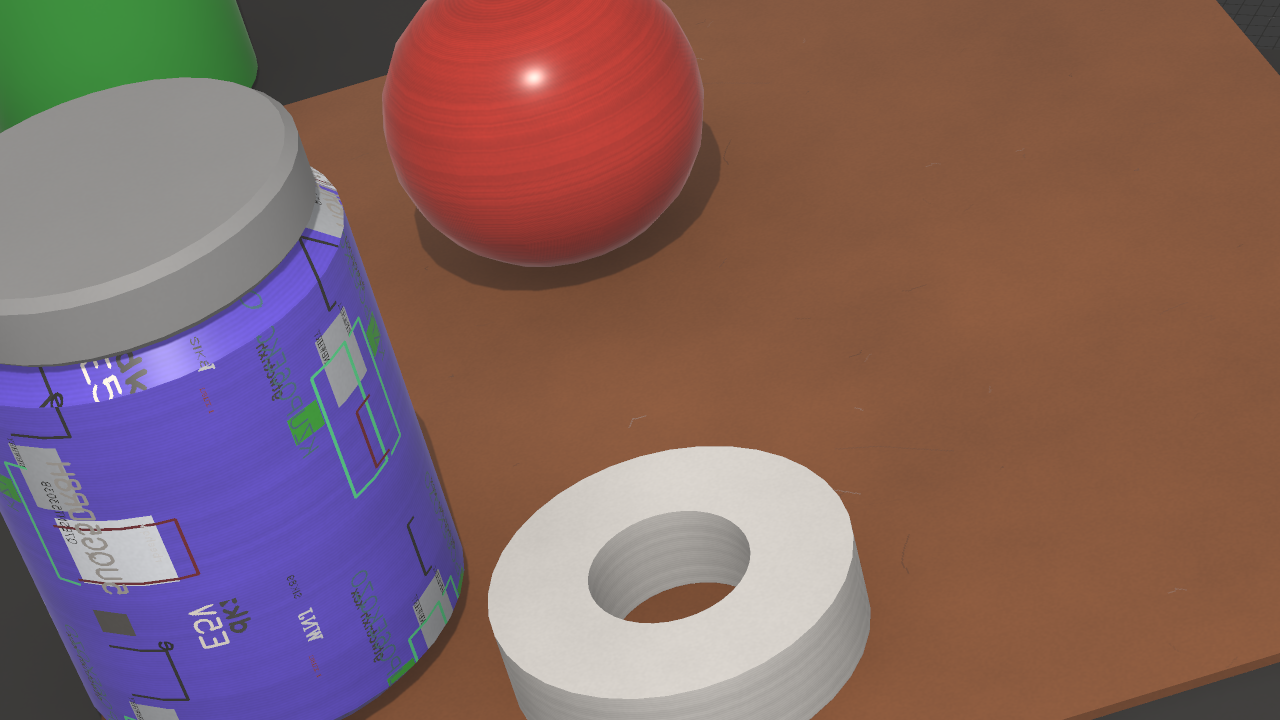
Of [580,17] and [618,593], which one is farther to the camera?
[580,17]

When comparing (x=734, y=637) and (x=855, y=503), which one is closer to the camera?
(x=734, y=637)

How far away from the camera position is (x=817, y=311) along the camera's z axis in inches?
23.34

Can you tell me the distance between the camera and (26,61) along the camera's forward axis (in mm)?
703

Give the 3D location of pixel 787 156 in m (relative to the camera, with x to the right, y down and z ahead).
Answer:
(0.036, -0.050, 0.648)

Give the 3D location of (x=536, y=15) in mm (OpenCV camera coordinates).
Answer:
(-23, -77, 591)

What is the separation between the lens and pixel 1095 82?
0.64 metres

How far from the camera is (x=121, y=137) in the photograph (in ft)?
1.62

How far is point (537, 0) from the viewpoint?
59.4cm

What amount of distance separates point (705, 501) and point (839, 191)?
0.14 metres

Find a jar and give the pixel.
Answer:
(208, 415)

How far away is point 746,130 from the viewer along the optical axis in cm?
66.2

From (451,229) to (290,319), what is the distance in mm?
143

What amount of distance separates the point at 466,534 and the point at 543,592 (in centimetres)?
5.5

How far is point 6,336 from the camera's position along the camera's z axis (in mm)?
458

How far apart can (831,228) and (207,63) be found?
0.655 feet

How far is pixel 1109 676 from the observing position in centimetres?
48.1

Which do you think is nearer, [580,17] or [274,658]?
[274,658]
